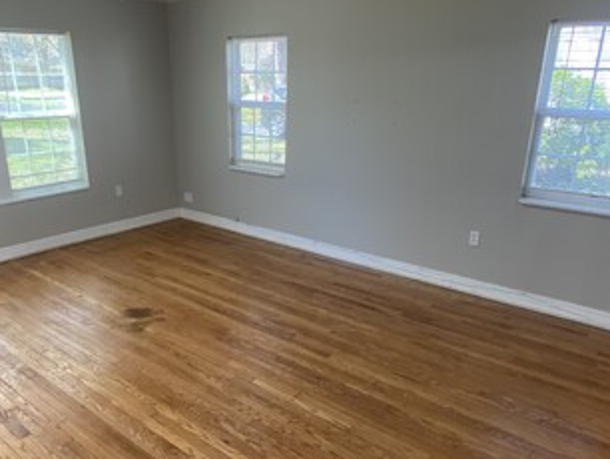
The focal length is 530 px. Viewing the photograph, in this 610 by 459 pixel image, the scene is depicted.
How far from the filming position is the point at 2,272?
421cm

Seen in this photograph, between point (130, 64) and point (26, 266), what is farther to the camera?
point (130, 64)

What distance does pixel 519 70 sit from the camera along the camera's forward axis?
11.8 feet

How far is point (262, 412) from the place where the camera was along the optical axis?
2.53 meters

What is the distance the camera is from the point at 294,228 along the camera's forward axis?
198 inches

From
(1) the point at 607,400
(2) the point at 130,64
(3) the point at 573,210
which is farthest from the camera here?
(2) the point at 130,64

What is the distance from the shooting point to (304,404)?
2606 millimetres

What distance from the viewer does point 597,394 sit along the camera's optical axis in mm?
2819

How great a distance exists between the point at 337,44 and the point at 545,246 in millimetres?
2213

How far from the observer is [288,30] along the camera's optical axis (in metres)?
4.64

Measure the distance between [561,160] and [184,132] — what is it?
12.1 ft

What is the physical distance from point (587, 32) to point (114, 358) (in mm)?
3452

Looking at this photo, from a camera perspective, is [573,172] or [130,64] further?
[130,64]

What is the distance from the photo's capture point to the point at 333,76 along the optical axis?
445 centimetres

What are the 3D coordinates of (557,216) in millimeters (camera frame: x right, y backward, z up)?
(1648, -3611, 70)

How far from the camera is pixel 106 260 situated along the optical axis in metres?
4.55

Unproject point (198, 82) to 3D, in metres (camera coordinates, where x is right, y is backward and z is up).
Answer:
(-1.12, -5.42, 1.48)

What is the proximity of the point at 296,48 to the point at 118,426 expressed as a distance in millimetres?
3423

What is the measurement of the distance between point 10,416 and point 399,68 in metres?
3.41

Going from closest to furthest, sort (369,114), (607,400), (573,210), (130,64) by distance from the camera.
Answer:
1. (607,400)
2. (573,210)
3. (369,114)
4. (130,64)

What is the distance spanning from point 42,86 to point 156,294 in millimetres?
2264

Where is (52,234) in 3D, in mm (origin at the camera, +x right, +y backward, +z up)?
(-2400, -4829, -60)

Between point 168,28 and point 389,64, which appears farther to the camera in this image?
point 168,28
